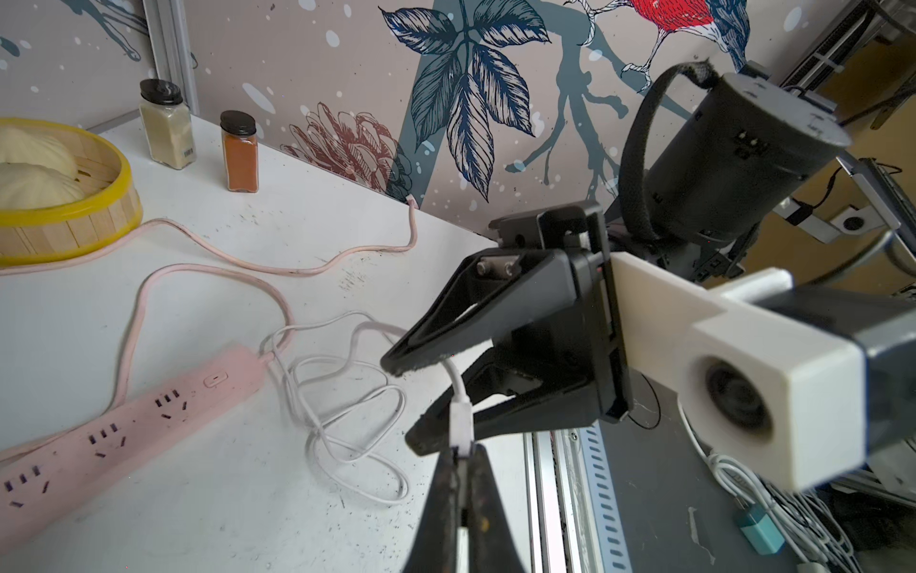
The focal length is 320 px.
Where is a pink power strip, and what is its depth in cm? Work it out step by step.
Pixel: (144, 438)
Edges: (103, 414), (137, 468)
Apparent span = sqrt((137 - 103)^2 + (468 - 414)^2) = 64 px
Real span ≈ 5.0 cm
Depth = focal length * real span / apparent span = 320 * 5.0 / 64 = 25.0 cm
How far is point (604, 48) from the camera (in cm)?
54.2
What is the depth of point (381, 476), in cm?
33.8
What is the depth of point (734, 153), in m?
0.146
